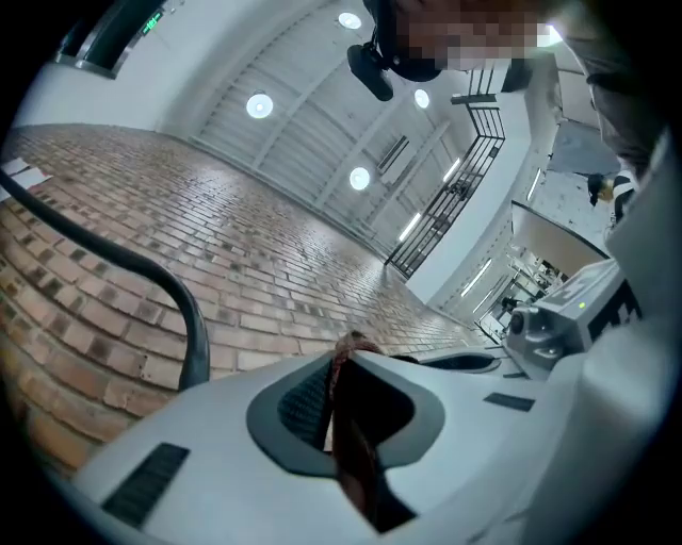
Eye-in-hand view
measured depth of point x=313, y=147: 3.58 m
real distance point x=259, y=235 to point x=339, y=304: 0.63 m
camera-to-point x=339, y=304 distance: 0.83 m
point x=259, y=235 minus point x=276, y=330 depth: 0.45 m
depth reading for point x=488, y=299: 4.65 m
